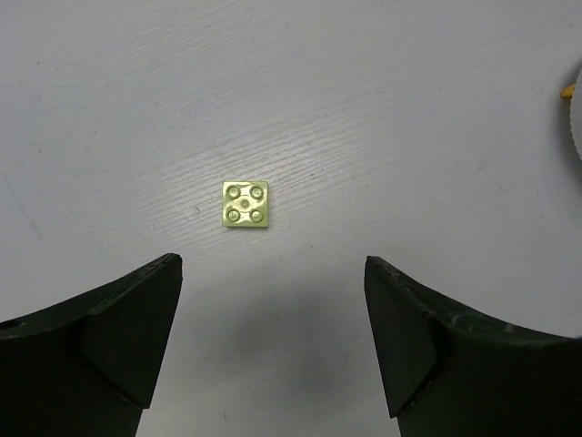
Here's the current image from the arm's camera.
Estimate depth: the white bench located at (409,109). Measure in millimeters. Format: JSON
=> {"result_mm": 269}
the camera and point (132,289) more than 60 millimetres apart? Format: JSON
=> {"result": true}
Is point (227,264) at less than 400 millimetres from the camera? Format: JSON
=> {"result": true}
